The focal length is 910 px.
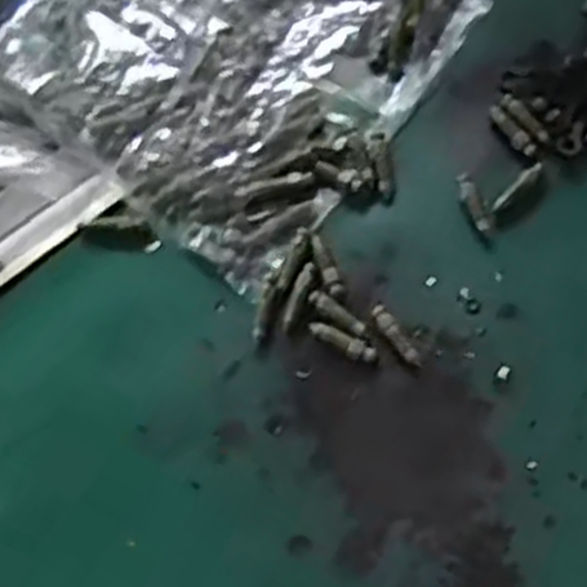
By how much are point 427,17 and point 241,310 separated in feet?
0.499

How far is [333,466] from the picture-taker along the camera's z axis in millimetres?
358

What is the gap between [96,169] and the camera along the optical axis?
40.0 centimetres

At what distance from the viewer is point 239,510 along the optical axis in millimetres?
355

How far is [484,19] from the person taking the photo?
1.292ft

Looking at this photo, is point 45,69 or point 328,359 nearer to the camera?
point 328,359

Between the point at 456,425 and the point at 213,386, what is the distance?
0.324ft

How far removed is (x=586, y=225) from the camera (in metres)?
0.375

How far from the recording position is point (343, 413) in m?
0.363

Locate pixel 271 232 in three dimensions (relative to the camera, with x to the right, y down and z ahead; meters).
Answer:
(-0.008, -0.025, 0.385)

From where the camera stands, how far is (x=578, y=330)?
0.361 m

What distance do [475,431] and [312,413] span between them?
66 millimetres

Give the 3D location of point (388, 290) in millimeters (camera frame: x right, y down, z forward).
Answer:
(41, -1, 377)

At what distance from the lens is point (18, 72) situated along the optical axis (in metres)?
0.408

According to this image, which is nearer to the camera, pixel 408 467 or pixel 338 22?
pixel 408 467

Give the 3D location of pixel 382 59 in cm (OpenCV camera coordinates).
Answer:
(4.0, -10.2, 40.3)

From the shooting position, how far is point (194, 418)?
14.48 inches

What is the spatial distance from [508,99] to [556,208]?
52mm

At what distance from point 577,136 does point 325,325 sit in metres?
0.134

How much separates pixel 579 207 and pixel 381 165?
0.282 feet
